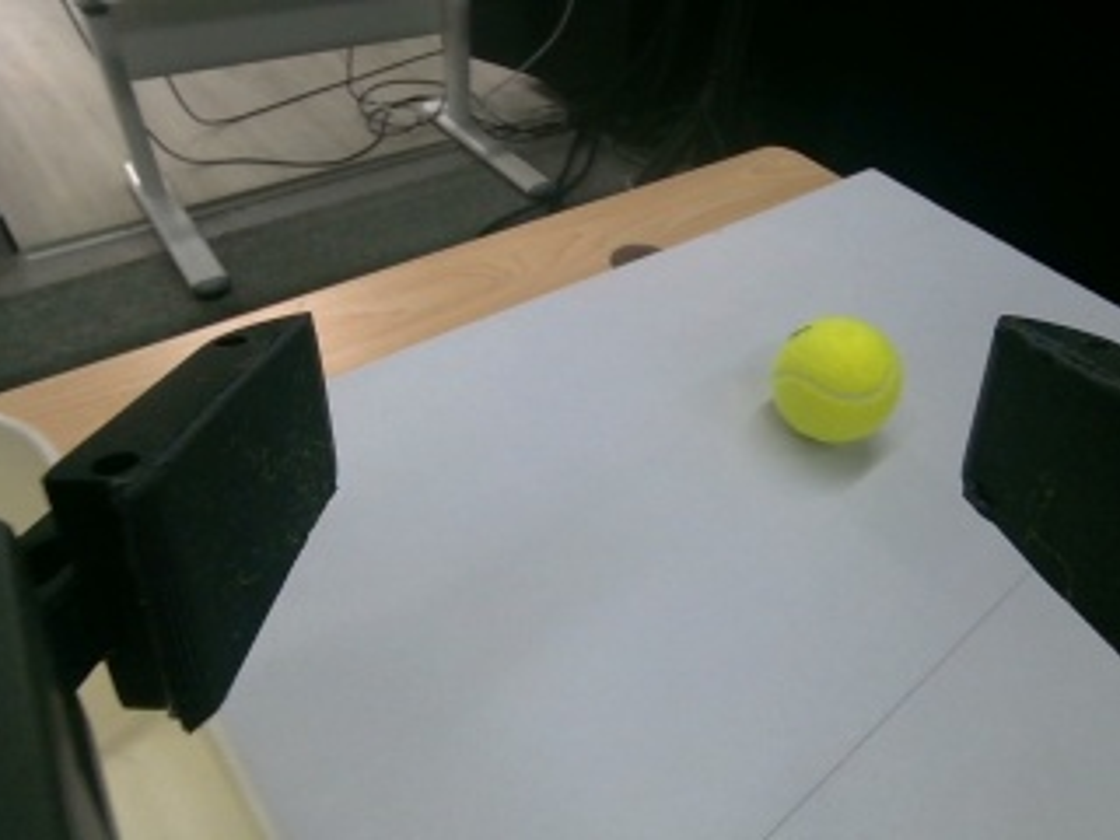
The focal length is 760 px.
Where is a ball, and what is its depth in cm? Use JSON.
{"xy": [834, 379], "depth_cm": 37.1}
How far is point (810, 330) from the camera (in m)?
0.387
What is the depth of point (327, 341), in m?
0.457
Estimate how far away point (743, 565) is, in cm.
35.0
